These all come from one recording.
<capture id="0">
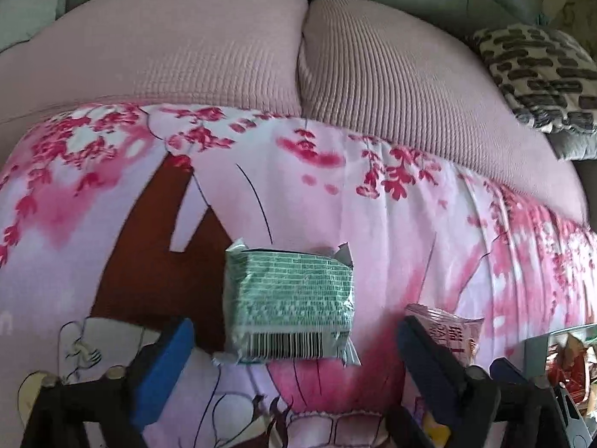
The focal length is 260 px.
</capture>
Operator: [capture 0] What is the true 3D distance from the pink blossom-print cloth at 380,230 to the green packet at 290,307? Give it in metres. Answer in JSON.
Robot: {"value_m": 0.094}
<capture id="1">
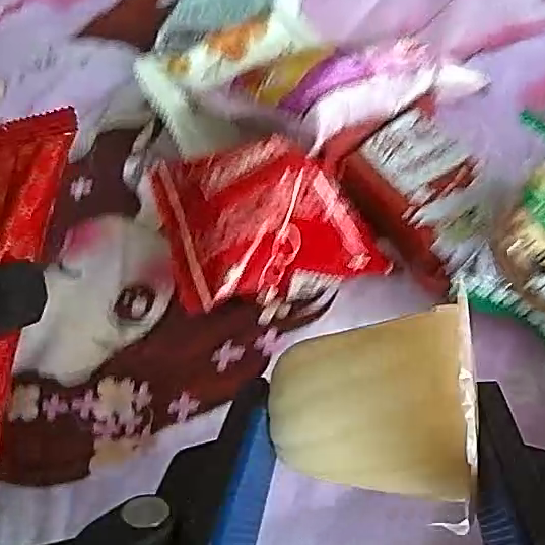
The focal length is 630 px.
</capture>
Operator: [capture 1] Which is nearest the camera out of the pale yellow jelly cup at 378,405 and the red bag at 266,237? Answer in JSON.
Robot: {"value": "pale yellow jelly cup"}
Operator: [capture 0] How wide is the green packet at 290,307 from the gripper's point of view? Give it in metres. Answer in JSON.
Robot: {"value_m": 0.062}
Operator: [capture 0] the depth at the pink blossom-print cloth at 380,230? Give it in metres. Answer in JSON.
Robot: {"value_m": 0.175}
